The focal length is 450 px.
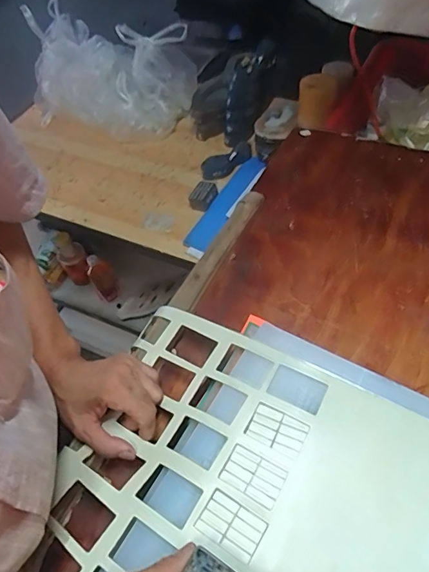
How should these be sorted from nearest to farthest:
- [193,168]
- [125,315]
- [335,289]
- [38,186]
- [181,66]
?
[38,186] < [335,289] < [193,168] < [181,66] < [125,315]

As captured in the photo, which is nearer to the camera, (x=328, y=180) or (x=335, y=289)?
(x=335, y=289)

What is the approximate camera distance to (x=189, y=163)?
116.7 cm

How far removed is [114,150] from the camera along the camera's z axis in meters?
1.20

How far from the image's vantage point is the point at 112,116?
1177mm

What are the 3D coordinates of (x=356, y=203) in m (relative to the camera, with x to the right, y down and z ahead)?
(0.217, -0.127, 0.690)

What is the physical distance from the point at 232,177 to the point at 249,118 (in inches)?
6.28

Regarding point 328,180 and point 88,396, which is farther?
point 328,180

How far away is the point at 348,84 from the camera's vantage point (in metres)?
1.00

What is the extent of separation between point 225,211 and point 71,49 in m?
0.63

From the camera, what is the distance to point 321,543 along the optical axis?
0.40 meters

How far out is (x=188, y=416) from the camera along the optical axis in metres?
0.47

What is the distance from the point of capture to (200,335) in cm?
55.7

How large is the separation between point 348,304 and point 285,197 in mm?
221

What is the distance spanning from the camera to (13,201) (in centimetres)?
41.9

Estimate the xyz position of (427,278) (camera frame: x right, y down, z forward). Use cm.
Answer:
(27.6, -1.1, 58.9)

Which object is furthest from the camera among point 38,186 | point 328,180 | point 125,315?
point 125,315

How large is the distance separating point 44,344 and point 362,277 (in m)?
0.40

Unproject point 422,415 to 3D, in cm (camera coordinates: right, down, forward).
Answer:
(20.2, 12.5, 44.6)

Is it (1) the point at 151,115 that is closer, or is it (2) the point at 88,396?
(2) the point at 88,396

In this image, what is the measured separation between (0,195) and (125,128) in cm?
85.5

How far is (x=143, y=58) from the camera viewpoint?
3.740 feet

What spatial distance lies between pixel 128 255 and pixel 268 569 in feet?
4.21
